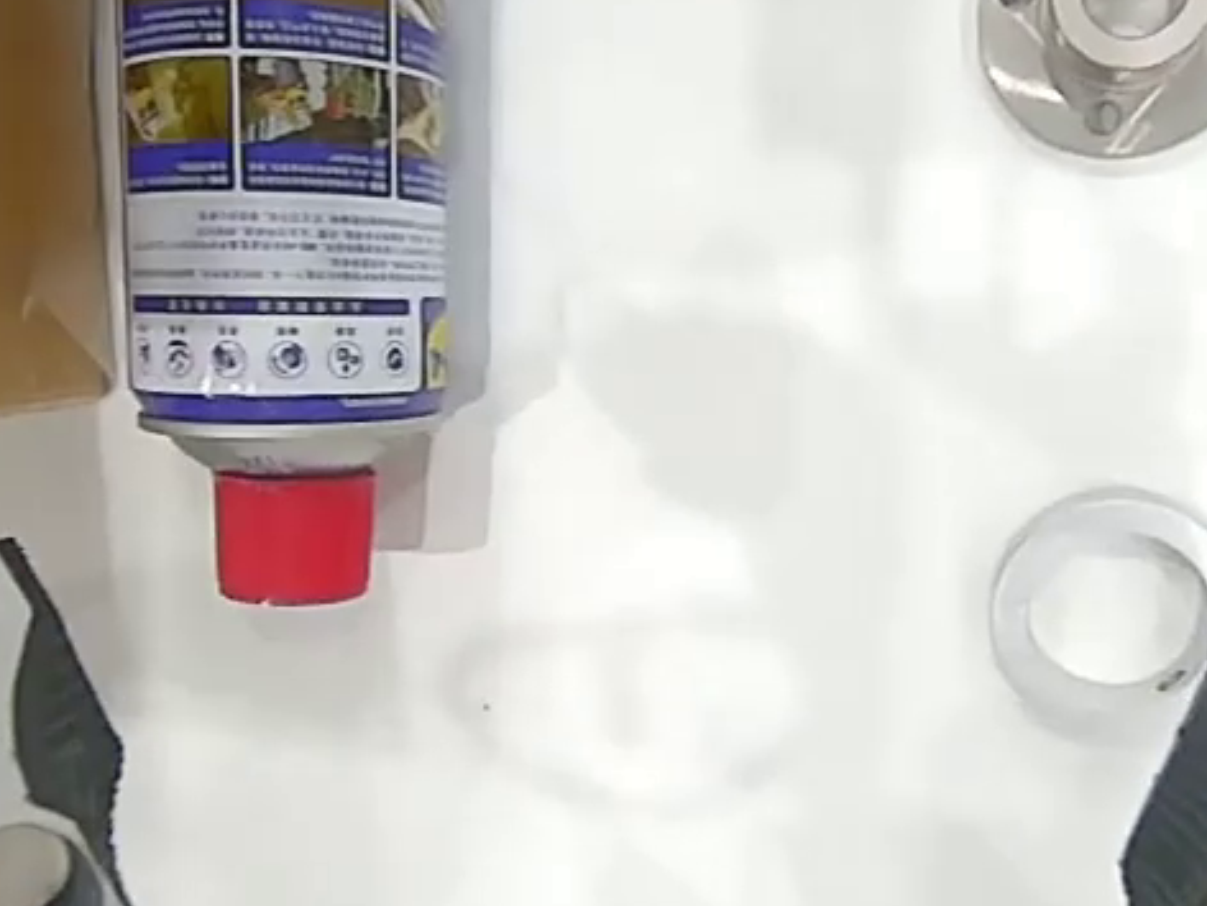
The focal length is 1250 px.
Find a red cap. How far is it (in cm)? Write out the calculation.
Position in the image: (287, 541)
Edges: (218, 541), (372, 535)
Apparent span = √((372 − 218)² + (541 − 535)²) = 154 px
Actual span ≈ 3.2 cm
Distance from the camera = focal length × actual span / apparent span = 1250 × 3.2 / 154 = 26.0 cm
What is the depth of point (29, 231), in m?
0.290
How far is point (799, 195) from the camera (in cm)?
27.1
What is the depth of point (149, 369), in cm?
24.6
